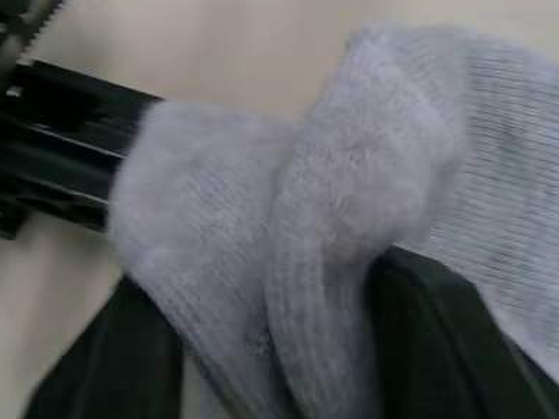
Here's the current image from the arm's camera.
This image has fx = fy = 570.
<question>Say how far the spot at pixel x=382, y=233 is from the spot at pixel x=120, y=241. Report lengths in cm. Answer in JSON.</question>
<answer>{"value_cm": 3.7}</answer>
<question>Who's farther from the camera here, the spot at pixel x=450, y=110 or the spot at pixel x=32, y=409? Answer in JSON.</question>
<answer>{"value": "spot at pixel x=450, y=110"}</answer>
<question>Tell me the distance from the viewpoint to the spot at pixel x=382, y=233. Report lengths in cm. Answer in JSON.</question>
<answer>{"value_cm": 8.0}</answer>
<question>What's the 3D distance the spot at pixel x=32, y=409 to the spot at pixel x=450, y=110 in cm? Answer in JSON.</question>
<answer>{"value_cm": 8.1}</answer>
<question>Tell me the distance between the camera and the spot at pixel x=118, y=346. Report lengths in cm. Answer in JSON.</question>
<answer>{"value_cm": 6.4}</answer>
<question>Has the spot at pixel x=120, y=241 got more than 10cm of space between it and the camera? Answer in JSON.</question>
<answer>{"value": false}</answer>
